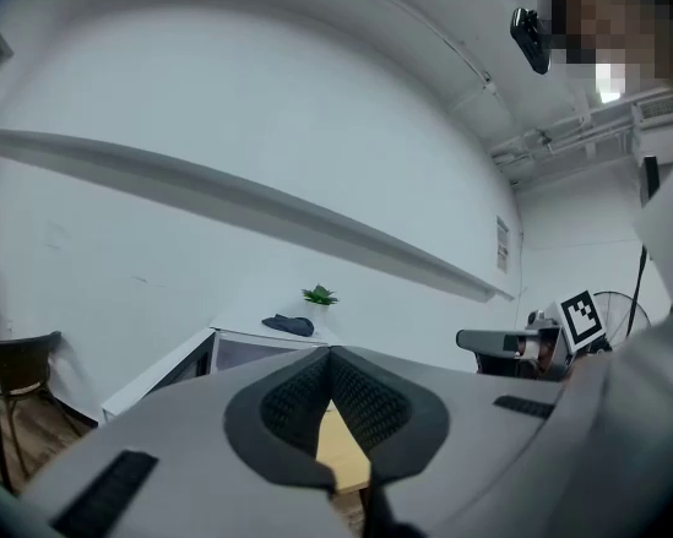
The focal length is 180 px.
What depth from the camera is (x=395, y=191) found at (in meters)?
0.950

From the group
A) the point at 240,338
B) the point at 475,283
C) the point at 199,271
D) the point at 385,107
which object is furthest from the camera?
the point at 475,283

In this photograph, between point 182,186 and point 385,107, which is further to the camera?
point 385,107

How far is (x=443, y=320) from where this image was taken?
1312 millimetres

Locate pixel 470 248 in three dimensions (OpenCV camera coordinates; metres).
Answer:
(1.053, -0.153, 1.283)

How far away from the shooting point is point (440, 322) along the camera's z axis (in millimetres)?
1298

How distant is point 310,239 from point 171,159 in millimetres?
727

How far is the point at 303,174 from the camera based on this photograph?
73.2 centimetres

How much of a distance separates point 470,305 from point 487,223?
2.604ft

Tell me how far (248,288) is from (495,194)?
2.557 meters

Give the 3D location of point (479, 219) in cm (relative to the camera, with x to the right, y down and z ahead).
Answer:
(128.6, -42.1, 139.7)

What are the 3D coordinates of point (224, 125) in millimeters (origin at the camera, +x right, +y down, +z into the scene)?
(-475, -614, 585)

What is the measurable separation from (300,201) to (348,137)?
1.520 feet

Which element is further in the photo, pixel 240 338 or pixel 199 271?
pixel 199 271

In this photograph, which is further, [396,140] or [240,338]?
[396,140]

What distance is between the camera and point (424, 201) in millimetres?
1056

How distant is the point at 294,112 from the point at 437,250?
1.119m

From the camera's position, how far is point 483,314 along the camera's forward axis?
1625 millimetres

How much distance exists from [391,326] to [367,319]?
0.635ft

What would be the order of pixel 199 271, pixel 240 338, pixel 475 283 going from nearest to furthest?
pixel 240 338 < pixel 199 271 < pixel 475 283

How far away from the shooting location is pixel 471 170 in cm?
140.1

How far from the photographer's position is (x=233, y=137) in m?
0.604

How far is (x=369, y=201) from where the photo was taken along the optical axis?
87.2 cm
